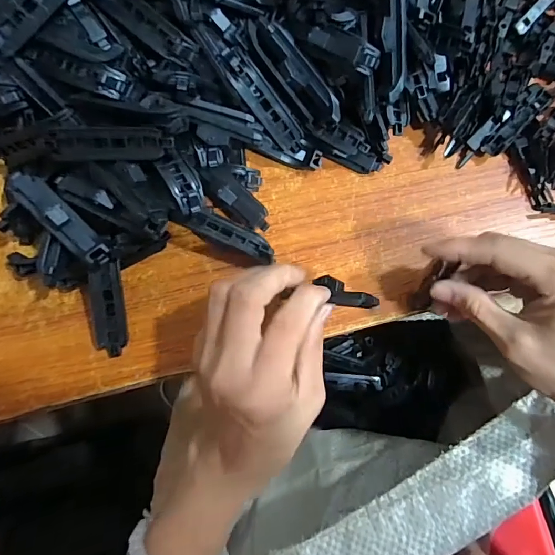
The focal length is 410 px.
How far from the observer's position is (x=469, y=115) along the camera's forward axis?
276mm

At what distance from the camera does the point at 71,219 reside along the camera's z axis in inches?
10.58

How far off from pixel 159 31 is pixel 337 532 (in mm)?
349

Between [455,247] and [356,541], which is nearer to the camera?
[455,247]

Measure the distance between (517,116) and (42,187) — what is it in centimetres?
32.2

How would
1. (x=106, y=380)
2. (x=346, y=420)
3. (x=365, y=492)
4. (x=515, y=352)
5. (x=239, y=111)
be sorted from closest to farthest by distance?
(x=515, y=352)
(x=239, y=111)
(x=106, y=380)
(x=365, y=492)
(x=346, y=420)

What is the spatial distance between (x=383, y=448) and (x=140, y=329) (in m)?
0.24

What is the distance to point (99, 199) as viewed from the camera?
0.26m

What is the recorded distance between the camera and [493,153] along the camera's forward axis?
279 millimetres

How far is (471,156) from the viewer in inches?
11.24

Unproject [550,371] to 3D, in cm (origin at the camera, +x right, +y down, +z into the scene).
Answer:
(13.8, 4.7, 19.2)

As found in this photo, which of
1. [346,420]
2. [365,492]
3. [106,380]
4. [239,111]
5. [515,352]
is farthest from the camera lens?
[346,420]

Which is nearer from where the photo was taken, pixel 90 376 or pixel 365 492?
pixel 90 376

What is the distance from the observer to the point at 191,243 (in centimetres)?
30.3

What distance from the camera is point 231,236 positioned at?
0.28 metres

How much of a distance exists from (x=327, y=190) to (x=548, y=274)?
0.529 ft

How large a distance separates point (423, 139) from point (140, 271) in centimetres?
22.9

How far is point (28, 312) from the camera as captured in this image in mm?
308

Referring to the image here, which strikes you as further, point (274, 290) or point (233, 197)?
point (233, 197)

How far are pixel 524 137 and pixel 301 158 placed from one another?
0.17 m

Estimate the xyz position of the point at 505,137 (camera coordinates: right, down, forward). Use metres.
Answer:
(0.169, -0.104, 0.275)

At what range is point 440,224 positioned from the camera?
0.29 metres

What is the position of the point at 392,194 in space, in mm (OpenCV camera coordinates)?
(88, -63, 294)
